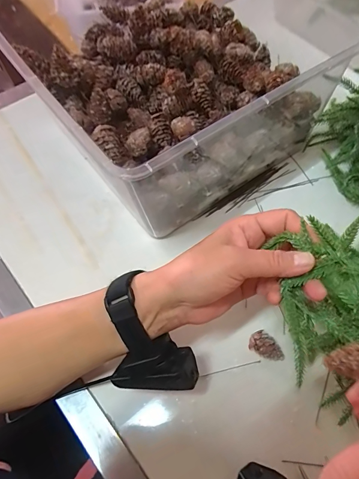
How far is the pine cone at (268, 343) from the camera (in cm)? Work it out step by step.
Opposite edges: (250, 336), (284, 358)
True size: about 4.1 cm
Size in the image = sqrt((284 - 250)^2 + (358 - 336)^2) = 40 px
Focal length: about 340 px
Depth = focal length * true size / size in the image = 340 * 4.1 / 40 = 34.8 cm
